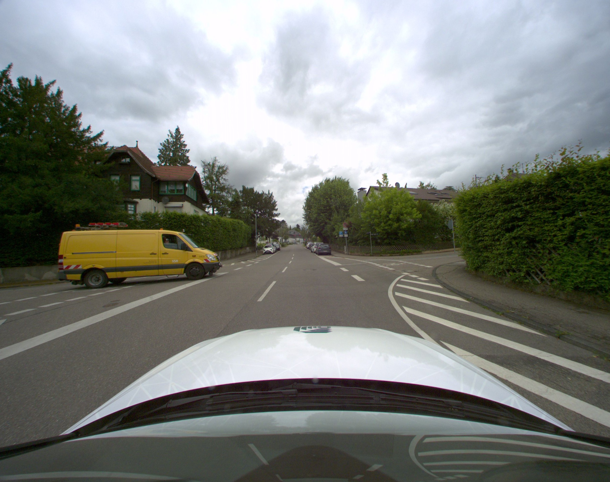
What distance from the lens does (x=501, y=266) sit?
20.6 feet

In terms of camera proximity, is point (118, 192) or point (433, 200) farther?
point (433, 200)

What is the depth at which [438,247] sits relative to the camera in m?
23.7

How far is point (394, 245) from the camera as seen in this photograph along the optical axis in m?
24.1

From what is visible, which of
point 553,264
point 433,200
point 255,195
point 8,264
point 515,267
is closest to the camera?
point 553,264

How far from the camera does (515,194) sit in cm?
578

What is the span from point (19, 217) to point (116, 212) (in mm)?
6504

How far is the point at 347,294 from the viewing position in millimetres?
6534

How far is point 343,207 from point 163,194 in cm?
2943

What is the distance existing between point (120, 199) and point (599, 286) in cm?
2428

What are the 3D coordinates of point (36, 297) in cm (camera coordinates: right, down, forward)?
(-955, 199, 798)

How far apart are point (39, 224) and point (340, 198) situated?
3668 centimetres

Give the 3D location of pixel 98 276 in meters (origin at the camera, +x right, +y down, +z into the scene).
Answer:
(-8.68, 1.50, 9.41)

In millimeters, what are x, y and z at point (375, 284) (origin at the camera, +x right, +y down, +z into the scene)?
(2226, 1502, 7705)

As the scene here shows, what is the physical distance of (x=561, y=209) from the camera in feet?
15.8

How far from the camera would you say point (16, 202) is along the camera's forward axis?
12.5 m

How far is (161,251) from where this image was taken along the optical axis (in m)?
9.92

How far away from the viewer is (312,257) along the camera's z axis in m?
25.4

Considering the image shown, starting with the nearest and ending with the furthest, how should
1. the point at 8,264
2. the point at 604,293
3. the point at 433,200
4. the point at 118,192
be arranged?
the point at 604,293
the point at 8,264
the point at 118,192
the point at 433,200

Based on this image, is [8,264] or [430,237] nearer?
[8,264]

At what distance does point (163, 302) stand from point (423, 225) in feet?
76.4

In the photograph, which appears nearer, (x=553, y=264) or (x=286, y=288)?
(x=553, y=264)

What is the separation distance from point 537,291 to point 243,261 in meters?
22.2
